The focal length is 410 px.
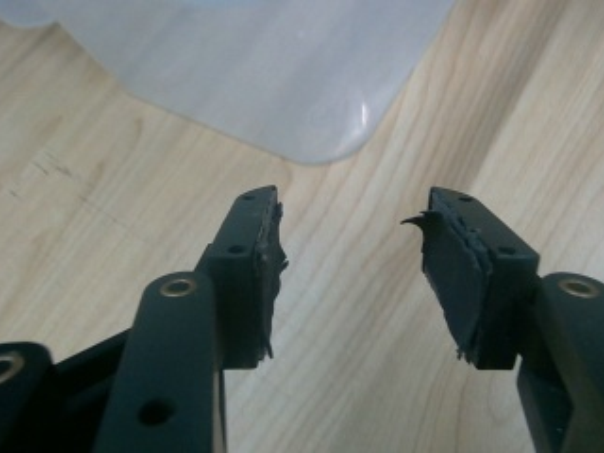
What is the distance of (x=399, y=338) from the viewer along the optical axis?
0.150 m

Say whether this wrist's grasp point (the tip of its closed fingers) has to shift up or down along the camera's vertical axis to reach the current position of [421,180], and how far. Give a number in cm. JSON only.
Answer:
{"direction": "up", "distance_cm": 2.2}

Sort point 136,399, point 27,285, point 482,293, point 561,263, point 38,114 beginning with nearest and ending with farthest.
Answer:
point 136,399
point 482,293
point 561,263
point 27,285
point 38,114

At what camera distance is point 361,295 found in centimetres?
16.1

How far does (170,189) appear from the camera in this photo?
0.691 ft

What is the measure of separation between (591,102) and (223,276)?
175 millimetres

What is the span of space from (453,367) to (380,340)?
0.089 feet

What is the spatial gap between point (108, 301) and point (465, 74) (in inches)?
7.79

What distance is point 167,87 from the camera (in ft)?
0.805

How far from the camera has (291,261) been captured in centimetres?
17.5

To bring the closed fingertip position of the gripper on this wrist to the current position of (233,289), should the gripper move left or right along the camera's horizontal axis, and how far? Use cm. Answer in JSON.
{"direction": "left", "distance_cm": 2.9}

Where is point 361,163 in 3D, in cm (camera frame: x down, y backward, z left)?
(-2.9, -18.6, -2.7)

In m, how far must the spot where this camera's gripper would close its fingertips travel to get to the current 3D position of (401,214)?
0.065

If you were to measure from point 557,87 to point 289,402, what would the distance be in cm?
17.4

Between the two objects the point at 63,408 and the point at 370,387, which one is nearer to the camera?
the point at 63,408

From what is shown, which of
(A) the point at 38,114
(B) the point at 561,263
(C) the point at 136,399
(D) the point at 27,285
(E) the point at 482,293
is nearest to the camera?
(C) the point at 136,399

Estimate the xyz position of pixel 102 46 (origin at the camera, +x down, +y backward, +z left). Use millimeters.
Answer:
(-122, -282, 134)

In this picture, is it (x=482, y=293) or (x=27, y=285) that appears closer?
(x=482, y=293)

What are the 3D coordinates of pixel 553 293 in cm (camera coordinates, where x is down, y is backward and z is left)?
(1.2, -7.0, -4.4)

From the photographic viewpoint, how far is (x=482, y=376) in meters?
0.137

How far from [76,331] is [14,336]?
3.5cm

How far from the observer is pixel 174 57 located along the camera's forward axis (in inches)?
10.05

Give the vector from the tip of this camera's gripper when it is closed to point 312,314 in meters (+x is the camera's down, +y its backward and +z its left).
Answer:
(0.033, -0.052, 0.011)

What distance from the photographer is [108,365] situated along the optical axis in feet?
0.231

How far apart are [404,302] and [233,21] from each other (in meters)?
0.202

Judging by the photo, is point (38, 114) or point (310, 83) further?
point (38, 114)

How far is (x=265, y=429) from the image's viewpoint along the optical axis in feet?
0.493
